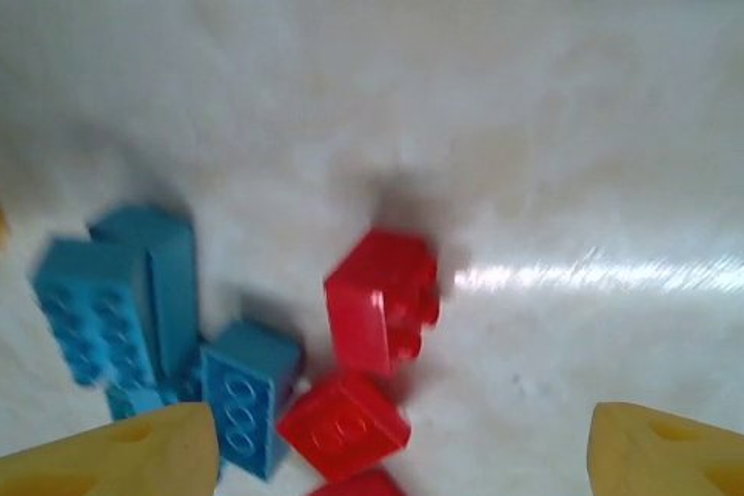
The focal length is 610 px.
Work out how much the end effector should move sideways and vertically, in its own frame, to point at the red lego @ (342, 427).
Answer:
Left by 20 mm; down by 94 mm.
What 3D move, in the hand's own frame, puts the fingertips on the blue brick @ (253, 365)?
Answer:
Left by 54 mm; down by 77 mm; forward by 105 mm.
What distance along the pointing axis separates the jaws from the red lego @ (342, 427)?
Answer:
Approx. 91 mm.
